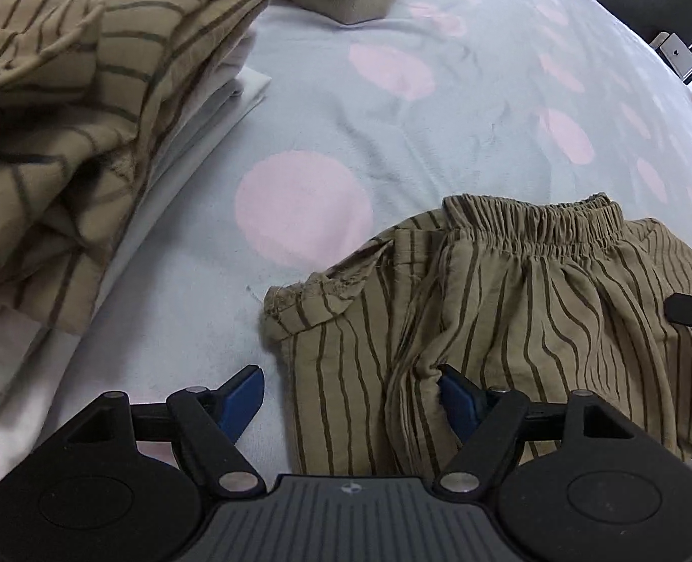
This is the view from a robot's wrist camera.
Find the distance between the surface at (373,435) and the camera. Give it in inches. About 5.9 inches.
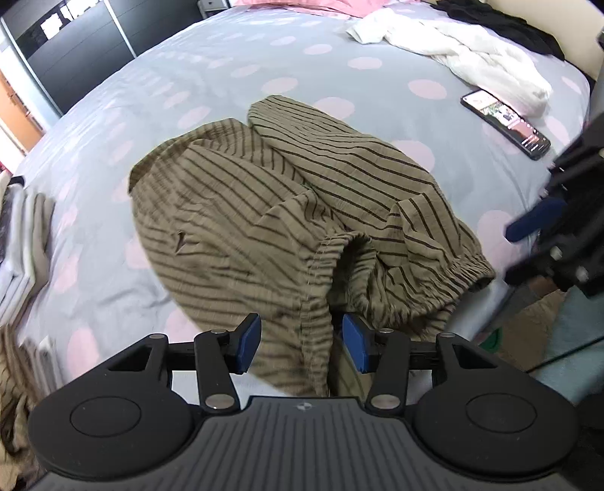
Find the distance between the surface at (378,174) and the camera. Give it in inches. About 9.4 inches.
